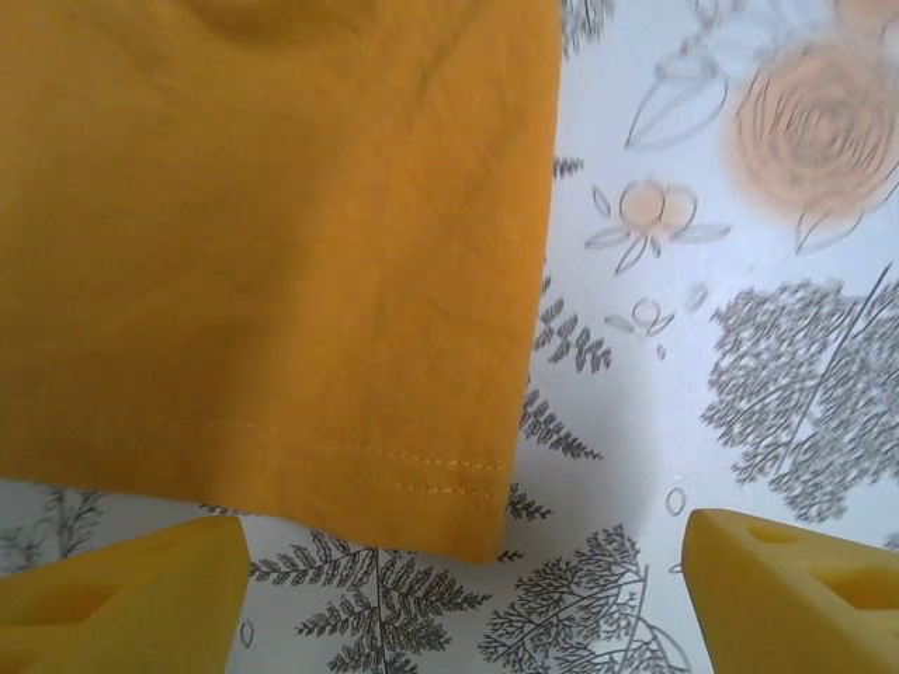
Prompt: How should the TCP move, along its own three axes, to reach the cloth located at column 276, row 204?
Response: 0.042 m to the left, 0.045 m up, 0.053 m forward

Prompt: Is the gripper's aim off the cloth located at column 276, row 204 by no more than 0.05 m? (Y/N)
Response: N

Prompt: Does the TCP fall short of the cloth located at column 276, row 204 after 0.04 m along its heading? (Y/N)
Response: Y

